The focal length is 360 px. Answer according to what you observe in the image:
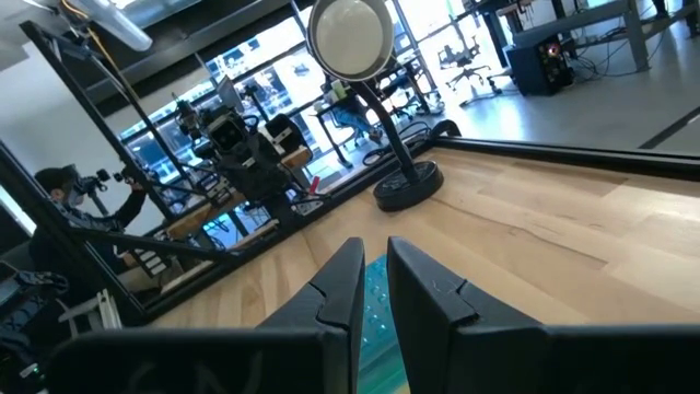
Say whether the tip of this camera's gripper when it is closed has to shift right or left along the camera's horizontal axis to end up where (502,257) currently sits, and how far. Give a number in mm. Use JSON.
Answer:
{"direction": "right", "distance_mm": 149}

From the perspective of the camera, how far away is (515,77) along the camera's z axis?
3.280 meters

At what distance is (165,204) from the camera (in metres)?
1.811

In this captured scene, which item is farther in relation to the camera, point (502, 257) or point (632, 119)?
point (632, 119)

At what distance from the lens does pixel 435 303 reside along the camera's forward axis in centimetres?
6.8

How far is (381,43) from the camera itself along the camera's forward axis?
49.7 cm

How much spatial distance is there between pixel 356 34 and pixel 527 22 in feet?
11.524

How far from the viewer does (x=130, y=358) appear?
0.110 ft

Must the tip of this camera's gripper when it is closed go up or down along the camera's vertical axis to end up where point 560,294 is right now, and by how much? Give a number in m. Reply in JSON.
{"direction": "down", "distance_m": 0.063}

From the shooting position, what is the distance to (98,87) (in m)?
3.260

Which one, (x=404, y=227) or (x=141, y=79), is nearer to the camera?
(x=404, y=227)

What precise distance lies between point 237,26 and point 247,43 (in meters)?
0.179

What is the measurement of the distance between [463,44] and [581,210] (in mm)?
4100

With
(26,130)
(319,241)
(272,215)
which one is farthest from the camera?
(26,130)

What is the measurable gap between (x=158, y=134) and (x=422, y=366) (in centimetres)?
327.0

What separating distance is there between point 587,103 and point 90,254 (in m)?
3.067

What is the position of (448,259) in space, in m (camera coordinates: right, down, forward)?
(0.114, 0.072, 0.410)

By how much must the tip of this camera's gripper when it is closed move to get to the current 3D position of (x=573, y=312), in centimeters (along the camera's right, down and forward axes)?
(16.5, 7.2, 16.7)

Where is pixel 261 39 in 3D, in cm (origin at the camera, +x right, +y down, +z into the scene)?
(-93.8, -167.9, 379.7)

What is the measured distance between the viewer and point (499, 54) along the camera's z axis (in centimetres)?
362.1

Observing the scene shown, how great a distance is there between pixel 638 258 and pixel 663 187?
0.349 ft

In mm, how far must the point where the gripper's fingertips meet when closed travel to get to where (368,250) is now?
420

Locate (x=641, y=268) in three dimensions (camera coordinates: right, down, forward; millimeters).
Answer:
(232, 57, 280)

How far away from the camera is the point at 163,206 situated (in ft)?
5.886

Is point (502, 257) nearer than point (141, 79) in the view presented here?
Yes

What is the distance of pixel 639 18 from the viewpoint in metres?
2.591

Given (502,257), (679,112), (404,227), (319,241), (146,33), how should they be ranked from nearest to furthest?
1. (502,257)
2. (404,227)
3. (319,241)
4. (679,112)
5. (146,33)
